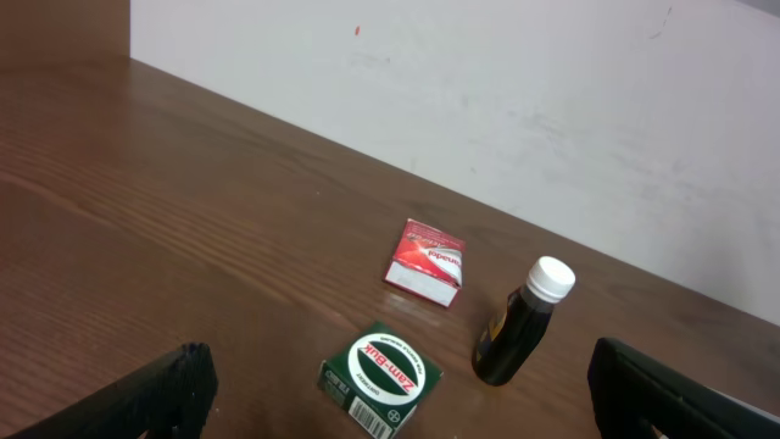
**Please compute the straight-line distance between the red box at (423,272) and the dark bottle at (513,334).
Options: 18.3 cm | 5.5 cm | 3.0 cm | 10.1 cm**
10.1 cm

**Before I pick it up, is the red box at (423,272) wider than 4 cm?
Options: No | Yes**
Yes

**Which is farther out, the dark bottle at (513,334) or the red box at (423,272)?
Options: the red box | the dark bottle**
the red box

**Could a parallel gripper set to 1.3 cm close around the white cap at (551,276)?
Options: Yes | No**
No

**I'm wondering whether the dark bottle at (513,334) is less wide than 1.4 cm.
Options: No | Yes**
No

